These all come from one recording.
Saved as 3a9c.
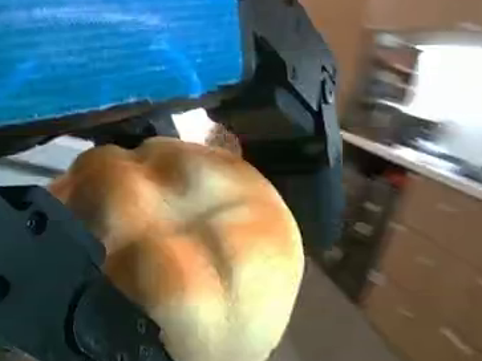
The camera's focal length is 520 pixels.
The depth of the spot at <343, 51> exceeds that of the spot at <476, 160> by 69 centimeters.
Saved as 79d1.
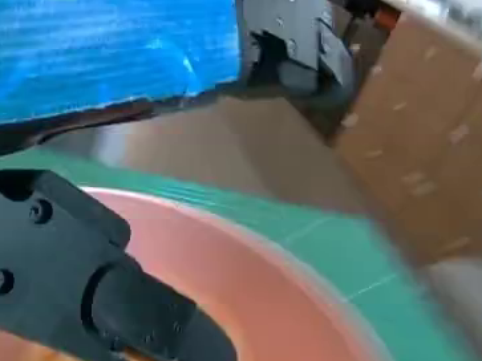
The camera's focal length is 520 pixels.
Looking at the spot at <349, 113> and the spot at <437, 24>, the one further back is the spot at <349, 113>.
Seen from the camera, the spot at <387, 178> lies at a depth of 213 centimeters.
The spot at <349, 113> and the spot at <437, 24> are 57 centimeters apart.
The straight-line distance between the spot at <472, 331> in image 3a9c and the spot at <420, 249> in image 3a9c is 46 centimeters.
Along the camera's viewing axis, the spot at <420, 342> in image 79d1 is 41 centimeters out.
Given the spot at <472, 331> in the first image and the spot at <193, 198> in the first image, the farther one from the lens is the spot at <472, 331> in the first image.
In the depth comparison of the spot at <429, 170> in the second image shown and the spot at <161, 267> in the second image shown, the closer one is the spot at <161, 267> in the second image shown.
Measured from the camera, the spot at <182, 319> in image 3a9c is 12 centimeters away.
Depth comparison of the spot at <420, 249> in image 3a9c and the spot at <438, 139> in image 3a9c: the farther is the spot at <438, 139> in image 3a9c.
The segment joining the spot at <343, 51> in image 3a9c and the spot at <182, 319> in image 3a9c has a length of 322 centimeters.
